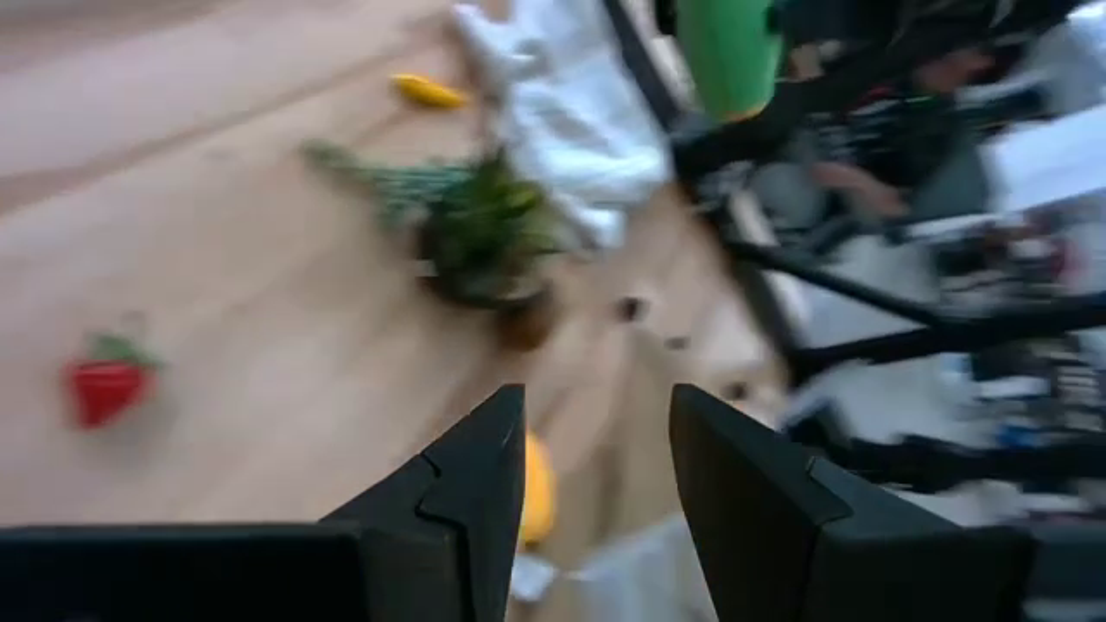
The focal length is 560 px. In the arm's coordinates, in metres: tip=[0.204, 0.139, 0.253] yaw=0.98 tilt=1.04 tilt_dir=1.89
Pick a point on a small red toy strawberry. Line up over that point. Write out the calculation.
Small red toy strawberry: at (109, 377)
Where the gripper would land: (196, 495)
Error right in the image ≈ -0.051 m
Error up in the image ≈ 0.046 m
Image right, in the arm's axes = (cos(yaw), sin(yaw)) = (cos(0.98), sin(0.98)) = (0.557, 0.830)
Image up, in the arm's axes = (-sin(yaw), cos(yaw)) = (-0.830, 0.557)
Move = error right × image right + error up × image up = -0.051 × (0.557, 0.830) + 0.046 × (-0.830, 0.557) = (-0.067, -0.017) m
New position = tip + move = (0.204, 0.139) + (-0.067, -0.017) = (0.137, 0.122) m
Length of the move = √((-0.067)² + (-0.017)²) = 0.069 m
Lined up before the move (within 0.02 m)? 0.069 ≥ 0.02, so no
